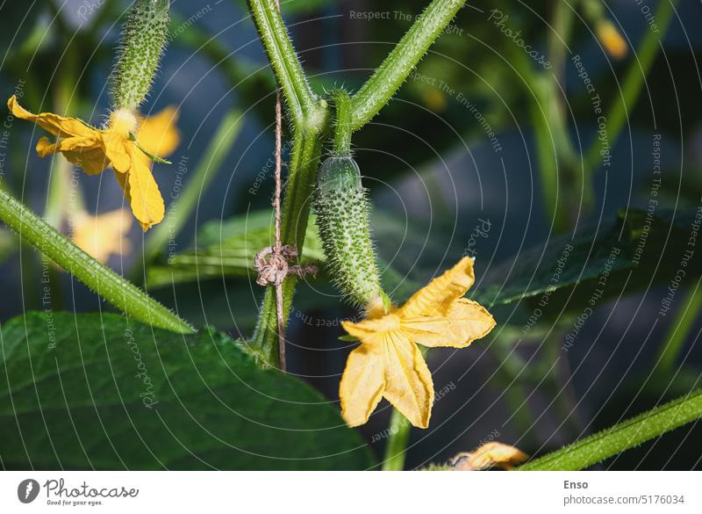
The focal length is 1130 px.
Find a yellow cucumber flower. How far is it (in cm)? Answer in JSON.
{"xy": [112, 150], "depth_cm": 29.9}
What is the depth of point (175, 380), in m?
0.291
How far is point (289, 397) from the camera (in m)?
0.283
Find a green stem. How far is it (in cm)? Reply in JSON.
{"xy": [292, 238], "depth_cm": 30.8}
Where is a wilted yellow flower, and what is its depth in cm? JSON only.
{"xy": [400, 351], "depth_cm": 29.5}
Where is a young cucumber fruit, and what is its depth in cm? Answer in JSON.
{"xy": [347, 231], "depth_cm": 29.2}
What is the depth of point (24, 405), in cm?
29.6
